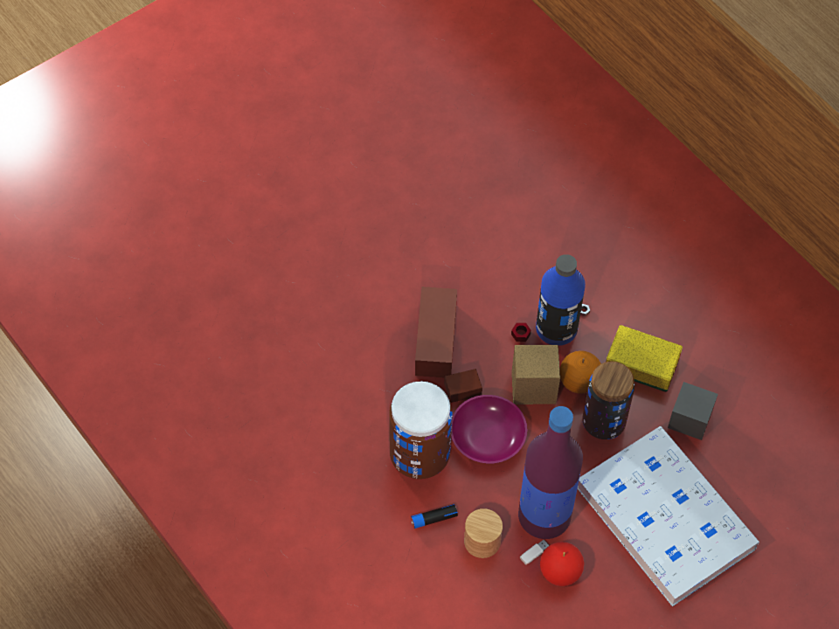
true distance the spot at [321, 60] to the block at [692, 411]: 0.89 meters.
the spot at [597, 504] depth from viewpoint: 2.49 meters.
estimated 3D distance, the spot at [597, 504] to the jar at [608, 400]: 0.15 meters.
the nut at [521, 327] z-depth: 2.65 meters.
the spot at [410, 405]–the nut at [521, 327] distance: 0.30 meters.
Euclidean distance the spot at [50, 2] to the spot at [565, 418]: 2.12 meters.
the spot at [435, 337] depth (from camera): 2.59 meters.
